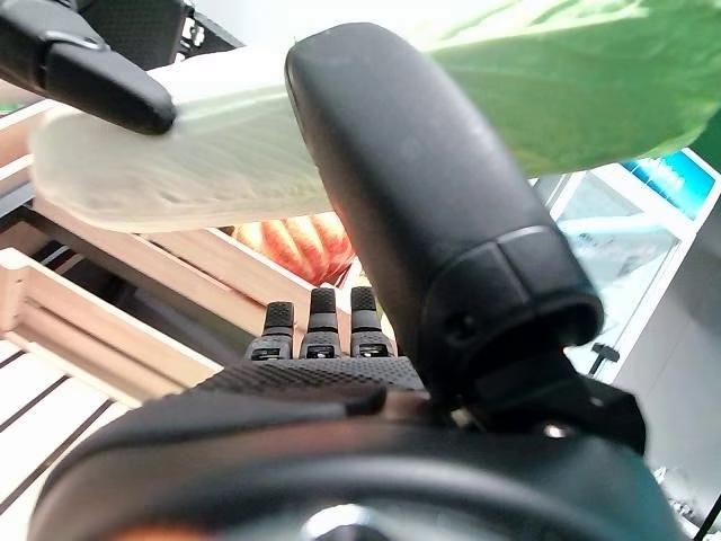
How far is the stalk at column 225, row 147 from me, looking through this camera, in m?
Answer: 0.148
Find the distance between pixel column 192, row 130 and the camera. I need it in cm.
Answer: 14.6
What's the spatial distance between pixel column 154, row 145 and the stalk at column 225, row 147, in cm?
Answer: 3.2
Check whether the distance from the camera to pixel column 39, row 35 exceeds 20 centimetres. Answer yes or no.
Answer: no
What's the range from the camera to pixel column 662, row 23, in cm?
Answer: 12.6
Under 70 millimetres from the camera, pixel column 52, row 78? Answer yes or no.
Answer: no
